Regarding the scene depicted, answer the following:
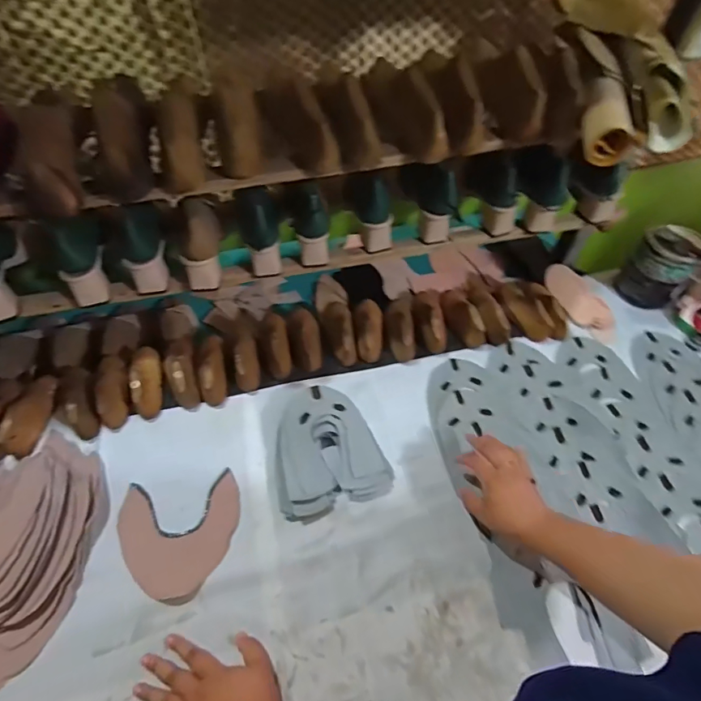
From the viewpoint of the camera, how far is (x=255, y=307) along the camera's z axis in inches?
42.02

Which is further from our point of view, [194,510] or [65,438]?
[65,438]

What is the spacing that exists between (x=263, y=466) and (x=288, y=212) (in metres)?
0.433

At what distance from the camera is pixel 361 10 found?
2.622 ft

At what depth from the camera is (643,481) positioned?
67.7 centimetres

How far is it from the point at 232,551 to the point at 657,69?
2.845ft

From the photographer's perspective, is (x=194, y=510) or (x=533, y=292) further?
(x=533, y=292)

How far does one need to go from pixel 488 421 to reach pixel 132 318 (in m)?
0.741

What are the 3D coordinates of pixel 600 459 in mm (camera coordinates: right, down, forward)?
(390, 170, 696)

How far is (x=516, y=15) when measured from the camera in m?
0.859

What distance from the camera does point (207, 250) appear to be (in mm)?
708

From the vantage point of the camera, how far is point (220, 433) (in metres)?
0.736

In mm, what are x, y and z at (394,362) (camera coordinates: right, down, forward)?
(81, 23, 831)

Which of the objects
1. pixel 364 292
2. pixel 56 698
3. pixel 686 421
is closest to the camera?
pixel 56 698

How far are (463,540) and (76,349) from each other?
0.760m

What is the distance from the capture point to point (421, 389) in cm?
77.7

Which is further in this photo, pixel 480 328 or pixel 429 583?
pixel 480 328

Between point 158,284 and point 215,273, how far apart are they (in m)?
0.098

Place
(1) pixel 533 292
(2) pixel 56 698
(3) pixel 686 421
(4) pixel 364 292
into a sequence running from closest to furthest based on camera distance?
(2) pixel 56 698 → (3) pixel 686 421 → (1) pixel 533 292 → (4) pixel 364 292

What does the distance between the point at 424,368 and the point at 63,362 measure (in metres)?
0.650

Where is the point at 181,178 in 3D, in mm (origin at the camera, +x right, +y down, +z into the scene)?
(-216, -220, 582)

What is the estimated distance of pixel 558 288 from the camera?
0.872 m

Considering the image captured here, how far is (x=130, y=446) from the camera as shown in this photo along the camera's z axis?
72.2cm
